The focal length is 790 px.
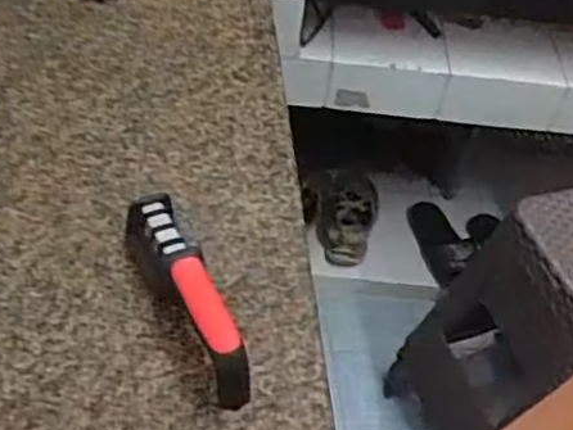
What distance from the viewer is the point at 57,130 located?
0.864 m

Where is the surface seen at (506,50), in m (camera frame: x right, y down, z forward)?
(0.369, -0.276, 1.348)

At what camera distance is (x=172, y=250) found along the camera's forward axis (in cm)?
69.2

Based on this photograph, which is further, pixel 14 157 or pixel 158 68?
pixel 158 68

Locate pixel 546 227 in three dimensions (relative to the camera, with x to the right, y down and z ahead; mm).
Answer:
(391, 19, 1216)

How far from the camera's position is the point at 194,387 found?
660 mm

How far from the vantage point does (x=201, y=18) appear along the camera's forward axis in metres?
1.044

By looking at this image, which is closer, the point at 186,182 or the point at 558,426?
the point at 558,426

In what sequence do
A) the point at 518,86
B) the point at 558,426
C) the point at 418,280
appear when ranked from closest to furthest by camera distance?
the point at 558,426 < the point at 518,86 < the point at 418,280

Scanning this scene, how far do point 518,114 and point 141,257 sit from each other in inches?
36.42

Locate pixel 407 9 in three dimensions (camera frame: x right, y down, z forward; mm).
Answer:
(200, -340, 1317)

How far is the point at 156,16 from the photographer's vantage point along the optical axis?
104.3 cm

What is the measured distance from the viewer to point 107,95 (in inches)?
36.04

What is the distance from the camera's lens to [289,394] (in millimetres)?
665

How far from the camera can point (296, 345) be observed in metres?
0.701

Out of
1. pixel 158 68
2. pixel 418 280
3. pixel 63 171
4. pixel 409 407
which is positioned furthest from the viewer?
pixel 418 280

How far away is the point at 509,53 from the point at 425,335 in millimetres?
610

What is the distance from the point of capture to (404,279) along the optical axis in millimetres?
1833

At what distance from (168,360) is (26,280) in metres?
0.155

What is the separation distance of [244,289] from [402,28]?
2.491 feet

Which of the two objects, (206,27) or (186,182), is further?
(206,27)

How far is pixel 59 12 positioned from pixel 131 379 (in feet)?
1.865

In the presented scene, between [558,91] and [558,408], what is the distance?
104.9 cm
